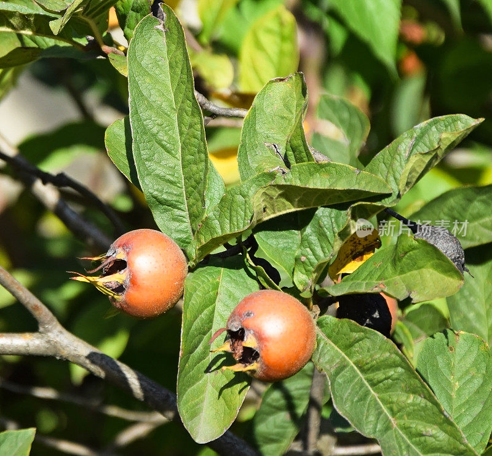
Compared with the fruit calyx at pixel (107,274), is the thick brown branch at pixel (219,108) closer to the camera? No.
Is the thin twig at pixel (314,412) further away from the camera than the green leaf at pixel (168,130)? Yes.
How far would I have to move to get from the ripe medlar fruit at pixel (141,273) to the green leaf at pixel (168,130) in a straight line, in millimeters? 54 millimeters.
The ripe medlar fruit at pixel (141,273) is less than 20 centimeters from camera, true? No.
